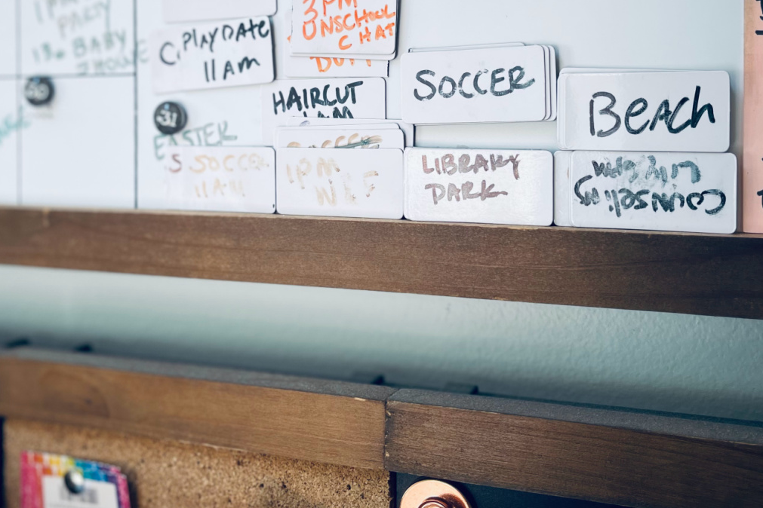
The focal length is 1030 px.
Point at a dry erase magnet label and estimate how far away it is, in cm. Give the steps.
Position in the image: (644, 110)
Endpoints: (558, 110), (729, 111)
Apparent size = √((729 - 558)² + (111 - 110)²) = 171 px
Real size ≈ 5.4 cm
Depth = focal length × real size / apparent size = 1030 × 5.4 / 171 = 32.5 cm
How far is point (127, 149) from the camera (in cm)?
39.9
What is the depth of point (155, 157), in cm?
39.3
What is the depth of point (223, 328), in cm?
39.7
